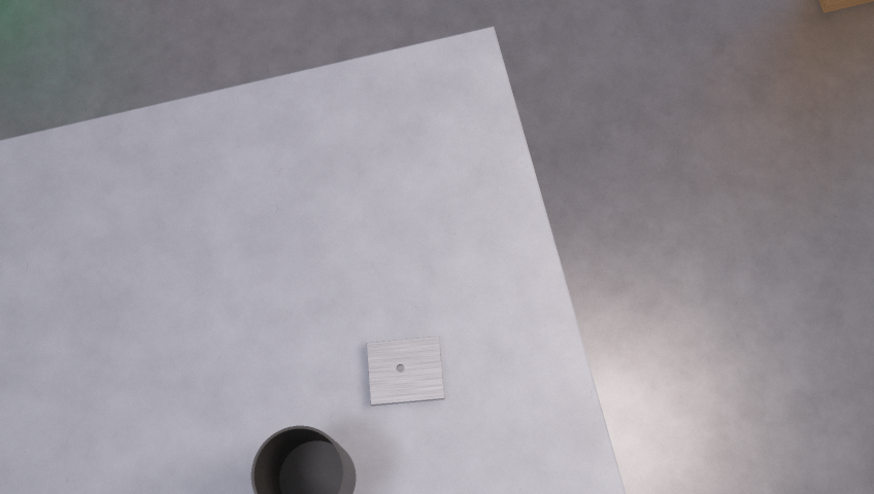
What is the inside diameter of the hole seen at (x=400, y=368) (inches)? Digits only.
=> 0.3
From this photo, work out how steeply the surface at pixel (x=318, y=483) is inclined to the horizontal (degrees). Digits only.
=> 0
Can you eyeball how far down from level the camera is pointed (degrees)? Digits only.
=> 75
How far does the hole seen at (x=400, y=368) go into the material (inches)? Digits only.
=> 0.3
